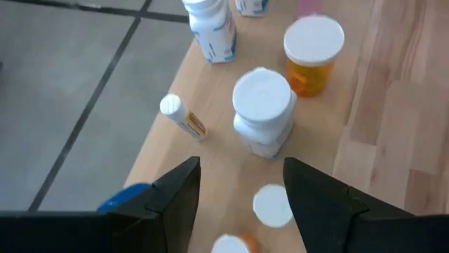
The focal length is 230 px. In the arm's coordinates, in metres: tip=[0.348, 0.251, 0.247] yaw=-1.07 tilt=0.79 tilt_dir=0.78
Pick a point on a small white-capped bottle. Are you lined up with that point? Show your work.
Small white-capped bottle: at (173, 109)
Going straight down, the gripper lands at: (261, 184)
Error right in the image ≈ -0.065 m
Error up in the image ≈ 0.061 m
Image right, in the arm's axes = (cos(yaw), sin(yaw)) = (cos(-1.07), sin(-1.07)) = (0.480, -0.877)
Image up, in the arm's axes = (-sin(yaw), cos(yaw)) = (0.877, 0.480)
Move = error right × image right + error up × image up = -0.065 × (0.480, -0.877) + 0.061 × (0.877, 0.480) = (0.022, 0.086) m
Goal = tip + move = (0.348, 0.251) + (0.022, 0.086) = (0.370, 0.337) m
Distance to move = √(0.022² + 0.086²) = 0.089 m
Lined up (within 0.02 m)? 0.089 ≥ 0.02, so no
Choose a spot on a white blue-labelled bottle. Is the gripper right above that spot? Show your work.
White blue-labelled bottle: at (212, 24)
Going straight down, the gripper lands at: (261, 184)
Error right in the image ≈ -0.038 m
Error up in the image ≈ 0.158 m
Image right, in the arm's axes = (cos(yaw), sin(yaw)) = (cos(-1.07), sin(-1.07)) = (0.480, -0.877)
Image up, in the arm's axes = (-sin(yaw), cos(yaw)) = (0.877, 0.480)
Move = error right × image right + error up × image up = -0.038 × (0.480, -0.877) + 0.158 × (0.877, 0.480) = (0.120, 0.109) m
Goal = tip + move = (0.348, 0.251) + (0.120, 0.109) = (0.468, 0.360) m
Distance to move = √(0.120² + 0.109²) = 0.162 m
Lined up (within 0.02 m)? 0.162 ≥ 0.02, so no
